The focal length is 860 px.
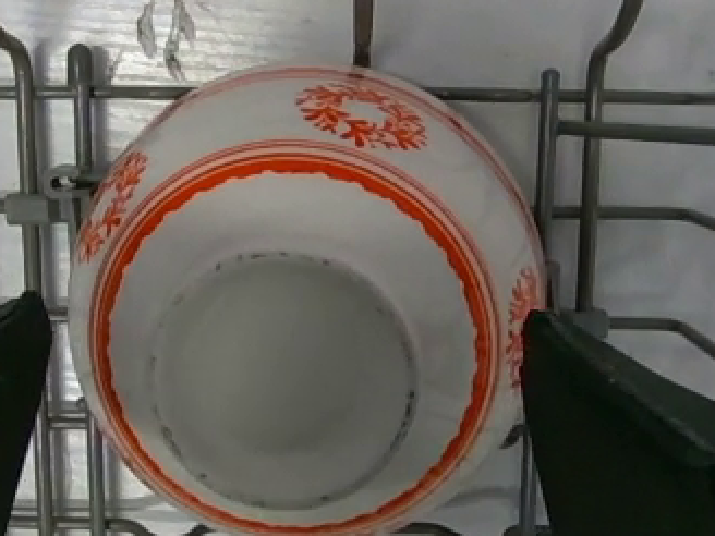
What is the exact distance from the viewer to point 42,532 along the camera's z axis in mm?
234

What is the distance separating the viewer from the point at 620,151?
221mm

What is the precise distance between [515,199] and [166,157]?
74mm

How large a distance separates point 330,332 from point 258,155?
35mm

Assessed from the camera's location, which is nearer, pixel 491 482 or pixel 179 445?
pixel 179 445

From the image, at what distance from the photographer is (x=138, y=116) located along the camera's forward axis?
0.698 feet

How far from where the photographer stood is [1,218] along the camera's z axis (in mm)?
217

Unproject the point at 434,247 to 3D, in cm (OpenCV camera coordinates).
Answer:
(1.4, -0.4, 15.8)

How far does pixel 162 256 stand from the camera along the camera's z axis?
156 millimetres

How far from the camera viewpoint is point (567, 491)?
0.124 meters

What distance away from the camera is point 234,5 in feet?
0.684

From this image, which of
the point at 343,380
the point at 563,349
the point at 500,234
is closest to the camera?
the point at 563,349

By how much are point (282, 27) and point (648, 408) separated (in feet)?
0.471

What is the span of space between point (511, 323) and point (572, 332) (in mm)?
39

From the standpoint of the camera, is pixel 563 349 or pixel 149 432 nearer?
pixel 563 349

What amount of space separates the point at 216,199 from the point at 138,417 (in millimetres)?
45

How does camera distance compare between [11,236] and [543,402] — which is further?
[11,236]

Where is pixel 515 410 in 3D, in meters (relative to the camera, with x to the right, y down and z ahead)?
(0.033, 0.029, 0.181)

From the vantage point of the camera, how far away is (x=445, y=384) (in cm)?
16.0

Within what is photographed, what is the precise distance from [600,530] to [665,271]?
132 mm

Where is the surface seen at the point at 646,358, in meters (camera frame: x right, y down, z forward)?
(0.077, 0.024, 0.233)

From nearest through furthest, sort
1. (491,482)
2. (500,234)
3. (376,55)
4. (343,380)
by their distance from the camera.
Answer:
(343,380), (500,234), (376,55), (491,482)

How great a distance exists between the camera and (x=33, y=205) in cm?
21.0
